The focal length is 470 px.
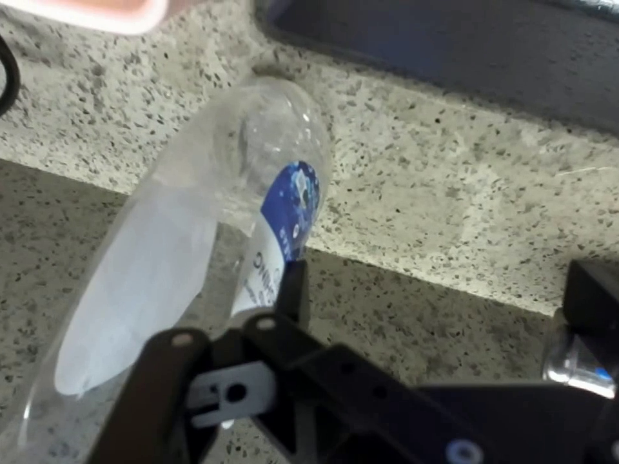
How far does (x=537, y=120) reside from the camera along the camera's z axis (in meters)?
0.197

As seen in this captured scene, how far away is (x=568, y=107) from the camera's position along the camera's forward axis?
0.208 metres

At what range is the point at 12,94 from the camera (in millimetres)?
219

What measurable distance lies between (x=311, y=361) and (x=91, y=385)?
110mm

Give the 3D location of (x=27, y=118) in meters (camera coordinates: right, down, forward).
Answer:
(-0.159, -0.064, 0.284)

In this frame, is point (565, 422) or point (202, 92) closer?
point (565, 422)

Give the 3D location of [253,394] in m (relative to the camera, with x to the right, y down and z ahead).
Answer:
(-0.014, 0.040, 0.117)

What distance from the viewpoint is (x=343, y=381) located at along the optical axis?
0.088m

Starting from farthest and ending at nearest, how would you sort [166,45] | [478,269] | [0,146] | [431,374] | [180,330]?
[0,146], [478,269], [431,374], [166,45], [180,330]

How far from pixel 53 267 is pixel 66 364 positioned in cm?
13.2

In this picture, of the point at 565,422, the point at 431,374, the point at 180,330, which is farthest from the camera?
the point at 431,374

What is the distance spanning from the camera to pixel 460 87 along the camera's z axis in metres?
0.201

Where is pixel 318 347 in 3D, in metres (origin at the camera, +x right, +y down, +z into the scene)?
(0.002, 0.026, 0.106)

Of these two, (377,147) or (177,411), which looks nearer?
(177,411)

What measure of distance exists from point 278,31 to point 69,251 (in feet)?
0.549

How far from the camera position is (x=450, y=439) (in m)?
0.070

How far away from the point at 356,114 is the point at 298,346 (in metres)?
0.140

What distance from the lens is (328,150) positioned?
231mm

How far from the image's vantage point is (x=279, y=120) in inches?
8.57

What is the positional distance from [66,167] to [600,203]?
0.302 meters

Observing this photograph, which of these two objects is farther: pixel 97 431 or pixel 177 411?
pixel 97 431

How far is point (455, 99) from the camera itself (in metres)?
0.201

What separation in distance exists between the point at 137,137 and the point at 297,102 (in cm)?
10.5
